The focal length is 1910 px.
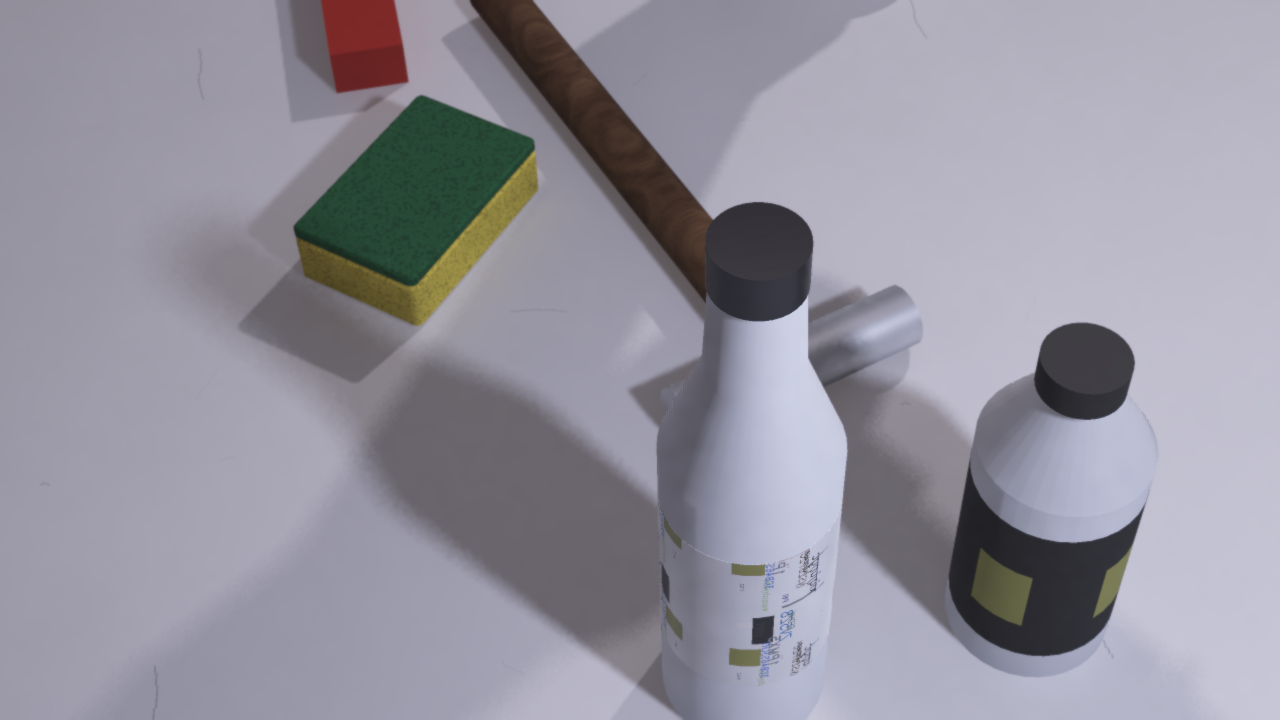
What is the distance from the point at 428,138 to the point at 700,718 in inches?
11.91

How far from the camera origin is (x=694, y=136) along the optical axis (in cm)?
89.0

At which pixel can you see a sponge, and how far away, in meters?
(417, 209), 0.819 meters

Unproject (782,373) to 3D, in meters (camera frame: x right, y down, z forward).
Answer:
(0.041, 0.004, 0.552)

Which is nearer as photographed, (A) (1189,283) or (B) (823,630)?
(B) (823,630)

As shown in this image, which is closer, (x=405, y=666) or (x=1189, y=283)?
(x=405, y=666)

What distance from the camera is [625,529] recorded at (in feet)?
2.46

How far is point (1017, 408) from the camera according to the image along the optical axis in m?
0.63

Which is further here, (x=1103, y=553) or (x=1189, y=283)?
(x=1189, y=283)

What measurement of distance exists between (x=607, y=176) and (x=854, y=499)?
20.0cm

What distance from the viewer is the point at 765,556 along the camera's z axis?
0.60m

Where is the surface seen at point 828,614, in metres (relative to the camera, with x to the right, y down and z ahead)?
(0.065, 0.088, 0.656)

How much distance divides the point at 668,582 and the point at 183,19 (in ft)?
1.52

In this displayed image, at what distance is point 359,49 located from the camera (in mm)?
898

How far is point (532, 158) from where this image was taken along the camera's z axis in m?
0.85

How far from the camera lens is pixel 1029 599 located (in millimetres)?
664

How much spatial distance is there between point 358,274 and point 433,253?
0.04 m

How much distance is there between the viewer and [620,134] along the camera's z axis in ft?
2.81
